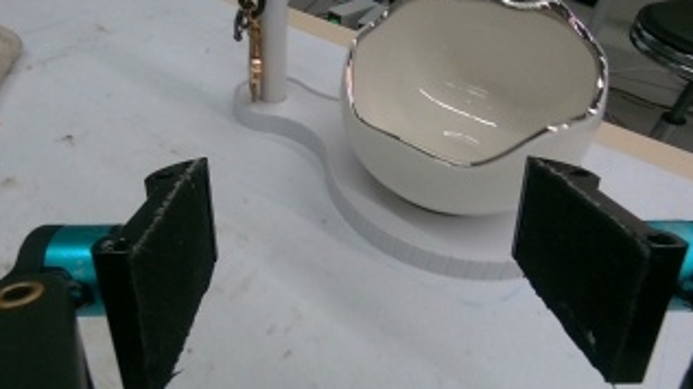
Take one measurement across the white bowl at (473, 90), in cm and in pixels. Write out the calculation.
Real size ~ 12.9 cm
Edge pixels: (370, 170), (574, 16)
Size in pixels = sqrt((574 - 370)**2 + (170 - 16)**2) = 256 px
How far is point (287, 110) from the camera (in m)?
0.34
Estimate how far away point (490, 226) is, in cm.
26.6
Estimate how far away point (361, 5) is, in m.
1.84
